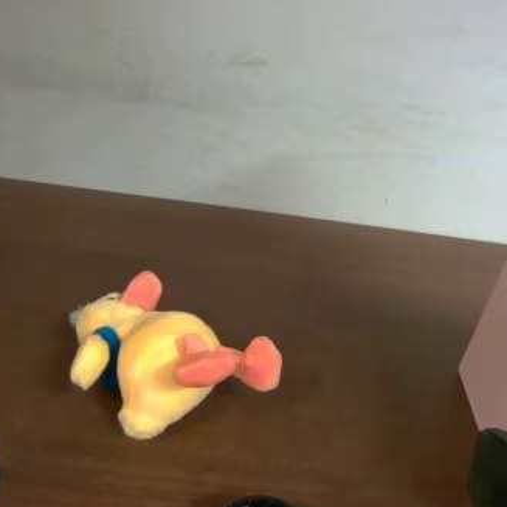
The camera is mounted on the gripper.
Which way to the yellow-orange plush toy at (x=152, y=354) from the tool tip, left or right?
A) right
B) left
B)
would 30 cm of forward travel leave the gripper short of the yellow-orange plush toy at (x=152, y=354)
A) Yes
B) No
B)
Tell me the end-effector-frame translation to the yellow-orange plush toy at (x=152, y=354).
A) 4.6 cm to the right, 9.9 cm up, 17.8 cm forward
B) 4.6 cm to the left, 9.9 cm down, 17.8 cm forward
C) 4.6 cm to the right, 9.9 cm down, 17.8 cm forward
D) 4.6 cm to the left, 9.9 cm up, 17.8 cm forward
B)
